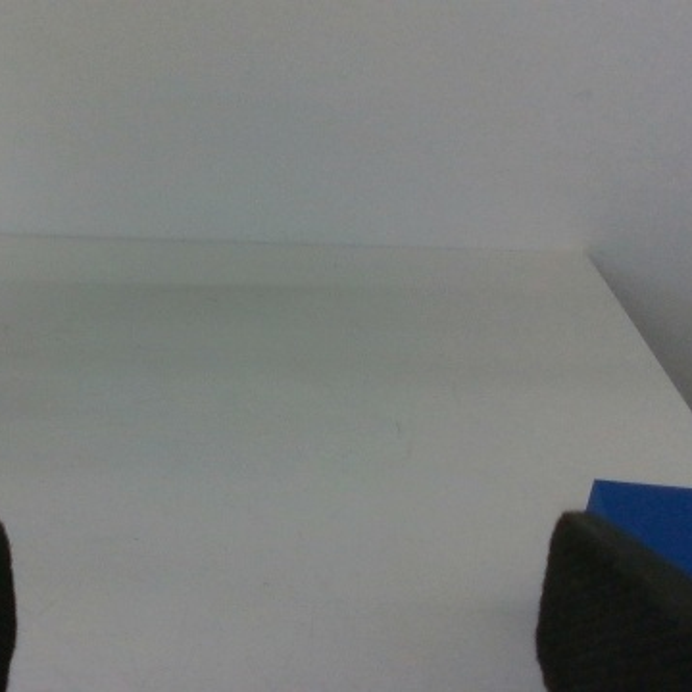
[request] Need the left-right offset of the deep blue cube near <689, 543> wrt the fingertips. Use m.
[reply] right by 0.140 m
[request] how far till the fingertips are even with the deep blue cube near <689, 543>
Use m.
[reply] 0.143 m
